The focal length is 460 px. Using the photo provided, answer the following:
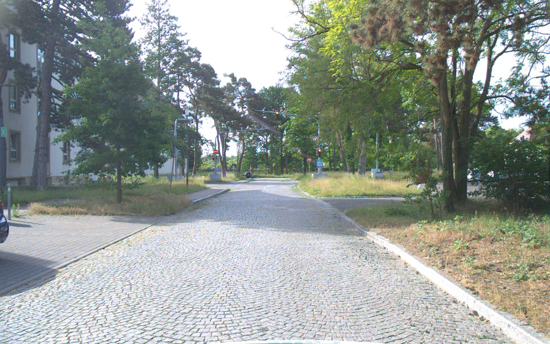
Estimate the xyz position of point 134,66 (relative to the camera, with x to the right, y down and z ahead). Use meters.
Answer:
(-5.91, -3.99, 18.83)

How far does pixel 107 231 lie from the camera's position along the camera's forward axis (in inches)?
501

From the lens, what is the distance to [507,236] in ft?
26.5

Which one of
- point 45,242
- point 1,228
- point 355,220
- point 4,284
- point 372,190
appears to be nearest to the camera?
point 4,284

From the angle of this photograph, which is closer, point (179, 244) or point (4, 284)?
point (4, 284)

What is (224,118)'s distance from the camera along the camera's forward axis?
70367mm

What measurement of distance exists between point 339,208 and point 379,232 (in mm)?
8224

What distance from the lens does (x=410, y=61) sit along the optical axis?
16.5 metres

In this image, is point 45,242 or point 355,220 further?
point 355,220

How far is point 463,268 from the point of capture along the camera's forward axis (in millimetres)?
6503

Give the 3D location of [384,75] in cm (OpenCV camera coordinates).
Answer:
(377, -320, 1656)

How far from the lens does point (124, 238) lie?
1156cm

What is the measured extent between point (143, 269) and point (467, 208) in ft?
34.2

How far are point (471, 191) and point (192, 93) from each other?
59.0 m

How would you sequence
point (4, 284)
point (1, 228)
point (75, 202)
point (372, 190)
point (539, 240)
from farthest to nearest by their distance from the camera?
point (372, 190) → point (75, 202) → point (1, 228) → point (539, 240) → point (4, 284)

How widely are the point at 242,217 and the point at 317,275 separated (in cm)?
840

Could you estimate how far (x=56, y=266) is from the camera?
27.3 ft

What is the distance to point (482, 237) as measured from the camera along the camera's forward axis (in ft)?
28.0

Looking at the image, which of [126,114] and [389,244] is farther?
[126,114]

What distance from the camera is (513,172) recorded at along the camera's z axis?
1280 cm

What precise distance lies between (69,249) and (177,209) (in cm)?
831

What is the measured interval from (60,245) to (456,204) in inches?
446

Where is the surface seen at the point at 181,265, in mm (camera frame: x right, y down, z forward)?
(-1637, 1524, 7728)
